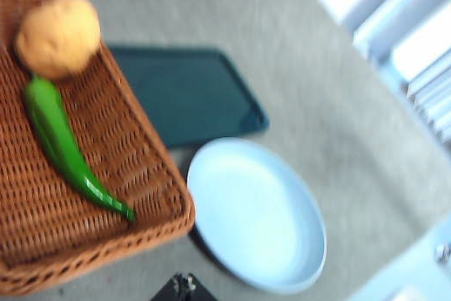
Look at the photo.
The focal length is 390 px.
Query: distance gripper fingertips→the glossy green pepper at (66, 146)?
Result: roughly 0.259 m
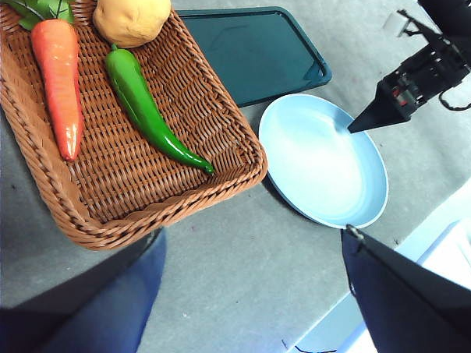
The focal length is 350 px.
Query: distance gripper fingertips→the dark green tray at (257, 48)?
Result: roughly 0.447 m
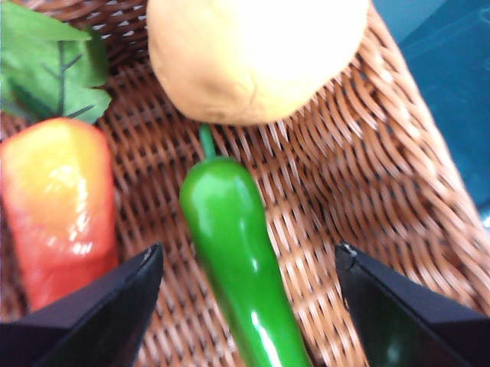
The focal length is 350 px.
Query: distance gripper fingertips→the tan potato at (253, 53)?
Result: roughly 0.072 m
